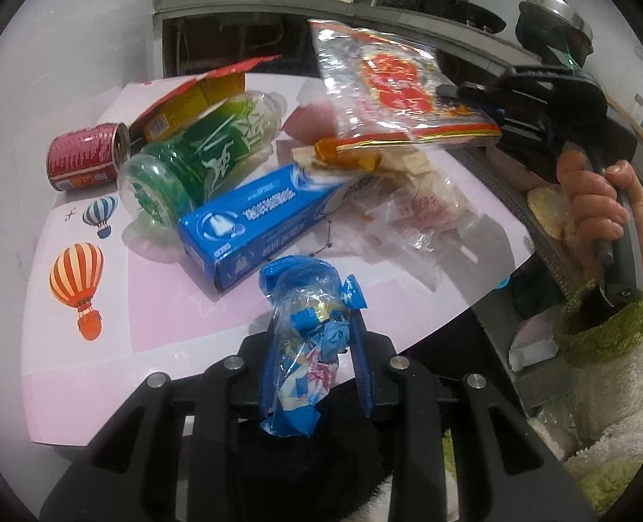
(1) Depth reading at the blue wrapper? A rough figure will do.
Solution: 94 mm.
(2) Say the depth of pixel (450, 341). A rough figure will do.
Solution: 170 mm.
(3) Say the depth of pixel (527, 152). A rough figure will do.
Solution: 170 mm.
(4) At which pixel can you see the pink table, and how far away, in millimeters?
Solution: (106, 320), 126 mm
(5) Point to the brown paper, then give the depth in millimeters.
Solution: Not in view.
